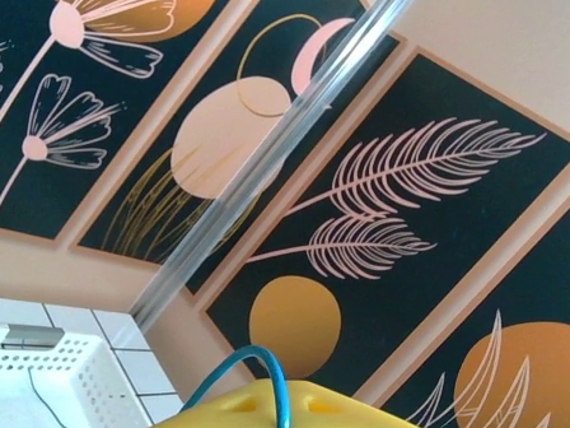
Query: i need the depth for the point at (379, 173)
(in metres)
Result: 0.853m
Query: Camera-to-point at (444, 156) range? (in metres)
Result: 0.805m
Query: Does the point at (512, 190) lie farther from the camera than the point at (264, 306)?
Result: no
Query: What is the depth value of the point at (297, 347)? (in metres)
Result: 0.857m
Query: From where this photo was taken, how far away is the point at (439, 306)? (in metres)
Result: 0.757m
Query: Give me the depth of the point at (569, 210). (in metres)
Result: 0.700m
